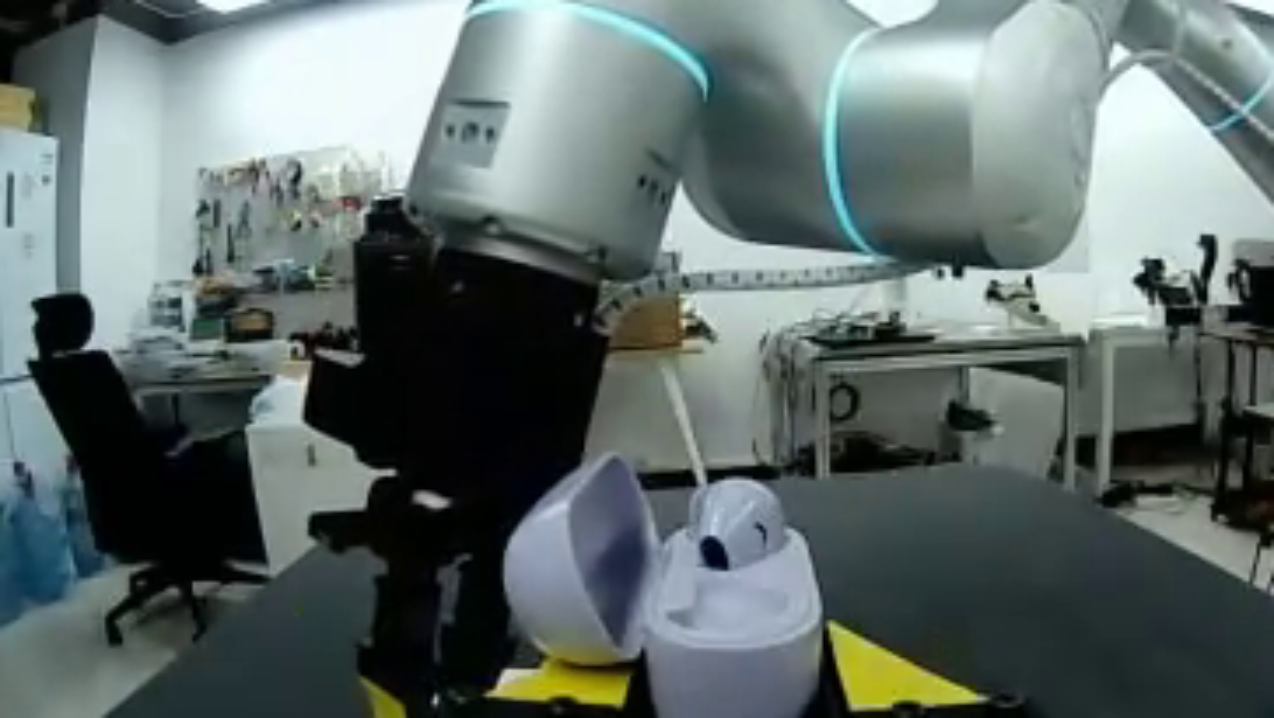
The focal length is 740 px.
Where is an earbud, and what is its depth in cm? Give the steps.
Pixel: (740, 523)
Edge pixels: (717, 484), (754, 559)
Apparent size = sqrt((754 - 717)^2 + (559 - 484)^2) = 84 px
Real size ≈ 1.3 cm
Depth = focal length * real size / apparent size = 740 * 1.3 / 84 = 11.5 cm
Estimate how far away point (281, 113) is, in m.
2.94
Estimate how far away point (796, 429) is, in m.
2.74
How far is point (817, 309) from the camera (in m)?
3.15
